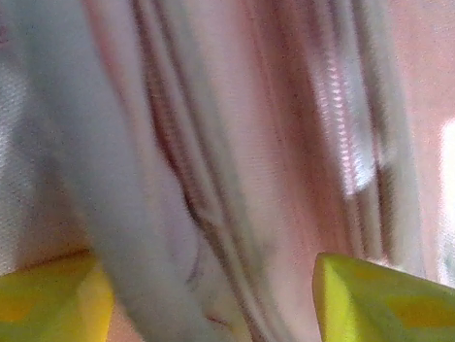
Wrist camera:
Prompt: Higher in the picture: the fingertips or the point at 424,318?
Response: the fingertips

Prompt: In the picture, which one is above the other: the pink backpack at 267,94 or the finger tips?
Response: the pink backpack at 267,94

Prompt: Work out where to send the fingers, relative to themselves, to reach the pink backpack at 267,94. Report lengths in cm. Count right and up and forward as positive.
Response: 1.2, 4.0, 1.7

